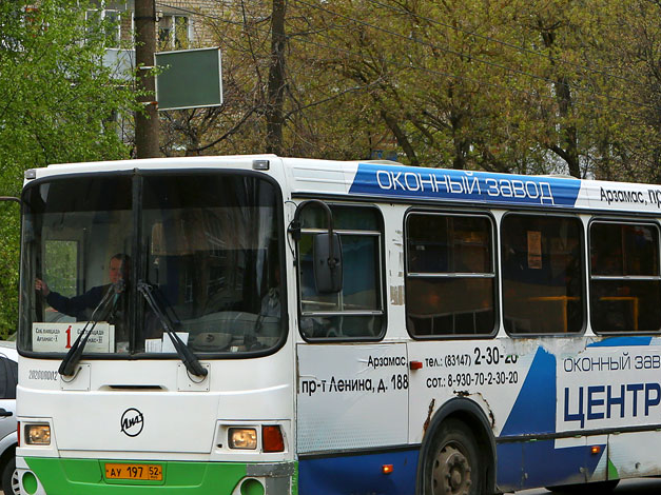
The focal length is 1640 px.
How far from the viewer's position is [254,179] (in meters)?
11.2

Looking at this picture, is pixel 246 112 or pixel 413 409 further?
pixel 246 112

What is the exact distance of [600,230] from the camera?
14.2 meters

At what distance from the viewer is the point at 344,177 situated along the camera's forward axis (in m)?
11.8

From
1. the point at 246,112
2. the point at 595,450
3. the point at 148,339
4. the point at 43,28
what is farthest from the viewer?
the point at 246,112

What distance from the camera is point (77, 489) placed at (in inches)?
454

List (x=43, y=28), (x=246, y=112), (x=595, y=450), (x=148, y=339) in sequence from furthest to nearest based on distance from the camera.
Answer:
1. (x=246, y=112)
2. (x=43, y=28)
3. (x=595, y=450)
4. (x=148, y=339)

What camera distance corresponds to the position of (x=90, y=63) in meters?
26.3

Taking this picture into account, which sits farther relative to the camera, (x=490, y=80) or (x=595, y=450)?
(x=490, y=80)

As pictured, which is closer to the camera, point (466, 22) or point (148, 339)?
point (148, 339)

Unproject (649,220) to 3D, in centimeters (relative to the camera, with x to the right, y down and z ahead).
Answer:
(289, -24, 1475)

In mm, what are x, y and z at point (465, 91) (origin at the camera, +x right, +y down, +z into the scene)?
(2695, -3126, 32658)

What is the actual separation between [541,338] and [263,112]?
51.1ft

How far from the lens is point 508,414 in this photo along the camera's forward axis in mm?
12956

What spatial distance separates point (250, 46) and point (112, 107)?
6617 millimetres

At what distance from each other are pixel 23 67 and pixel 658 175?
50.7 ft

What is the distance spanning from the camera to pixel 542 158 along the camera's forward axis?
36.2 metres

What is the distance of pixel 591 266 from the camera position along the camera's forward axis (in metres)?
14.1

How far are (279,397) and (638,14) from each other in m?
26.6

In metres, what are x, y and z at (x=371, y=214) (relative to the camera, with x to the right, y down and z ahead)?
(0.30, -0.24, 11.94)

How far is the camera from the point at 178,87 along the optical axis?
17868 millimetres

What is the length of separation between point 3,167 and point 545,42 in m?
15.3

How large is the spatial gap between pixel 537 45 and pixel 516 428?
23.6 meters
